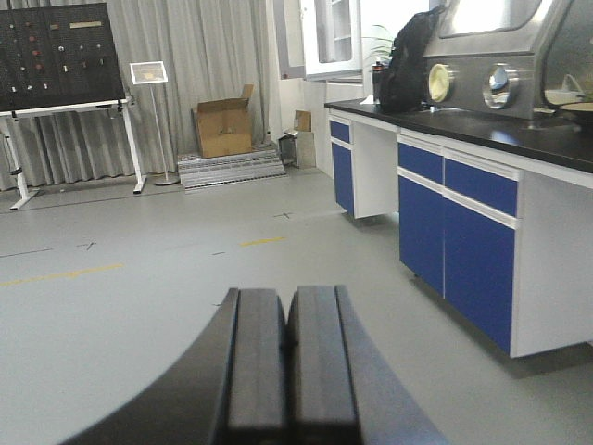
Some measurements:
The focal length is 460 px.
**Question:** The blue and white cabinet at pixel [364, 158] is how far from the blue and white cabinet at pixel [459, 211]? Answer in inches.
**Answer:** 44.0 inches

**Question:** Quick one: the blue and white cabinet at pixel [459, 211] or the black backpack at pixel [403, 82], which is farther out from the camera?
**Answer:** the black backpack

